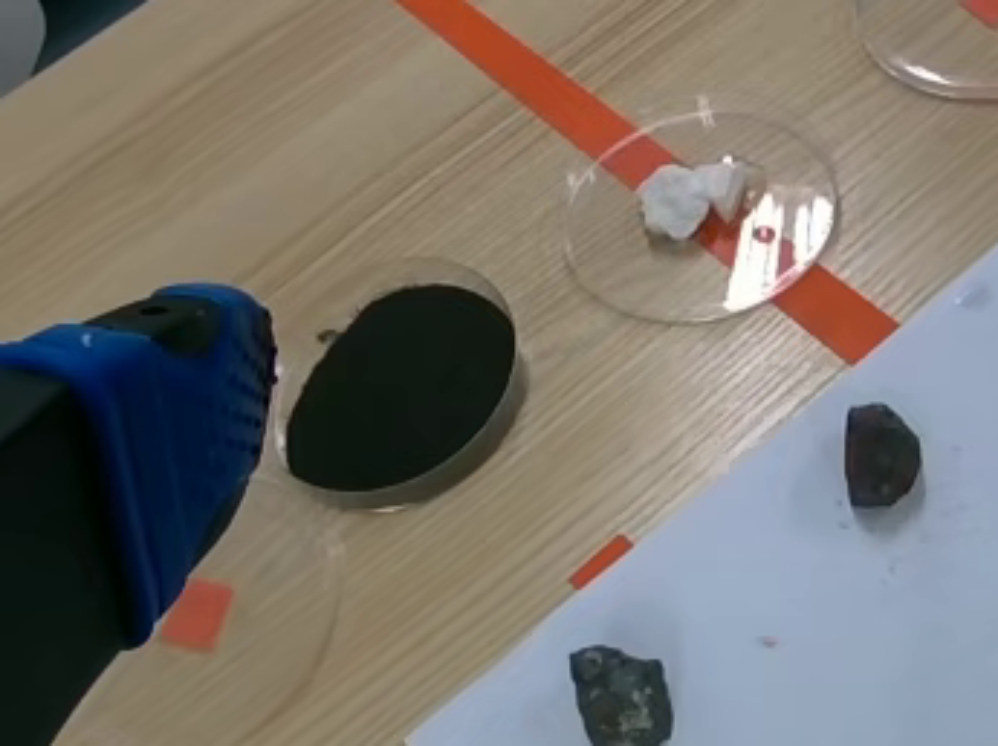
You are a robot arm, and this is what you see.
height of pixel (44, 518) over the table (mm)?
around 219 millimetres
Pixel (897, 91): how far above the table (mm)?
around 0 millimetres
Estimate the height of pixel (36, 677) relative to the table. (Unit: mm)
around 211 millimetres
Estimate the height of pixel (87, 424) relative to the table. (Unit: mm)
around 219 millimetres
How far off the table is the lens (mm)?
around 286 millimetres
